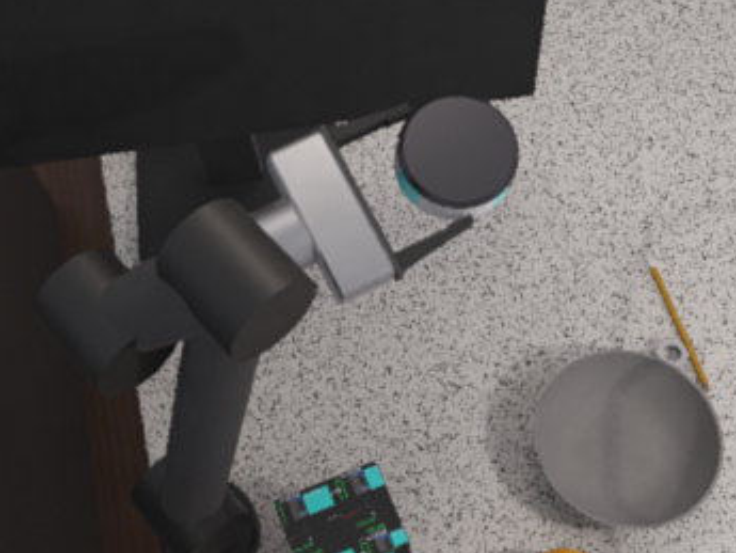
**The bowl located at [628, 438] or the box located at [346, 536]: which one is farther away from the camera?**
bowl

**Tell me: pixel [711, 483] or pixel [84, 186], which is nearer the camera?**
pixel [711, 483]

**I need to know which of pixel [333, 225] and pixel [530, 176] is farther from the camera.**
pixel [530, 176]

